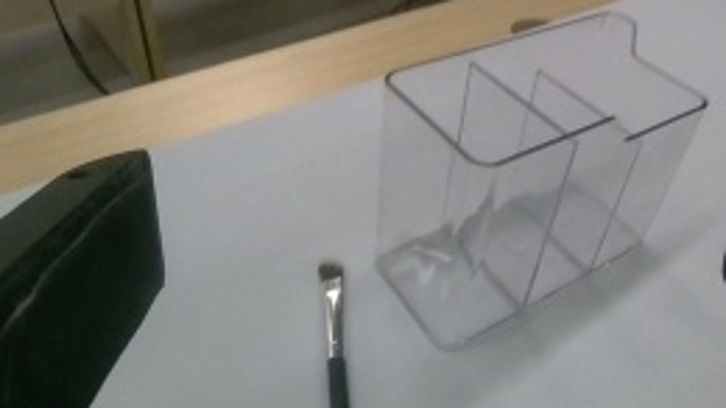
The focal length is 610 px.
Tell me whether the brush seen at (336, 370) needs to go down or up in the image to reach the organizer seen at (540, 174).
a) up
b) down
a)
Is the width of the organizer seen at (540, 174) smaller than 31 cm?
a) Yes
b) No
a)
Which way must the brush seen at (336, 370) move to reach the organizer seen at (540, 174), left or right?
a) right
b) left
a)
